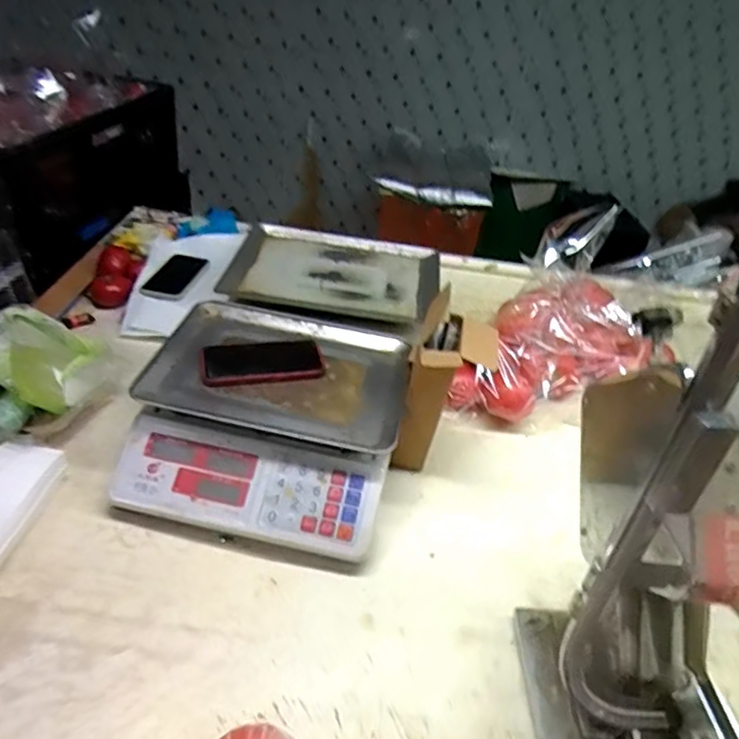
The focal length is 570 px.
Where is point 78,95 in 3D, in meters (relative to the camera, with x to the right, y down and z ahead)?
(-0.576, -0.542, 1.136)

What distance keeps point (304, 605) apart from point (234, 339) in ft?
1.25

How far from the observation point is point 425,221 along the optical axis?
2238 millimetres

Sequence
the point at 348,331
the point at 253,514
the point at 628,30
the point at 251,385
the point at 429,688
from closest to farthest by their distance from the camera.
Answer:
the point at 429,688, the point at 253,514, the point at 251,385, the point at 348,331, the point at 628,30

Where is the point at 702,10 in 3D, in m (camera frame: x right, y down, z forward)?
(1.218, -1.311, 2.096)

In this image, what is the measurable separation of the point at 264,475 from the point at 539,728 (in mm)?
383

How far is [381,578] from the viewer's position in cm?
66.5

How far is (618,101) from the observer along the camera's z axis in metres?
2.37

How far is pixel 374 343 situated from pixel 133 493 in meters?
0.38

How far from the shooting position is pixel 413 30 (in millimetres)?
2276

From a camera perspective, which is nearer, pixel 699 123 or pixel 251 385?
pixel 251 385

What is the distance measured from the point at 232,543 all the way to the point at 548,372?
1.769 ft

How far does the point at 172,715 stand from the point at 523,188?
2.42 m

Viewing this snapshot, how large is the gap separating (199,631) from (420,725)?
0.788 feet

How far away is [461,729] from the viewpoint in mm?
549

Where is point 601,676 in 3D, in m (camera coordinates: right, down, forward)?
(0.191, 0.253, 0.471)

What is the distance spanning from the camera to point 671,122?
7.761ft

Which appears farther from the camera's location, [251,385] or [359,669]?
[251,385]

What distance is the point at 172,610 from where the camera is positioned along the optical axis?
1.993ft

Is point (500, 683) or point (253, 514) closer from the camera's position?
point (500, 683)

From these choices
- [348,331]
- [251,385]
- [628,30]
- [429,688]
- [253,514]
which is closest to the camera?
[429,688]

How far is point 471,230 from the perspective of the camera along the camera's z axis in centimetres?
228.6

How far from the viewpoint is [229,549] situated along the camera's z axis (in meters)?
0.67
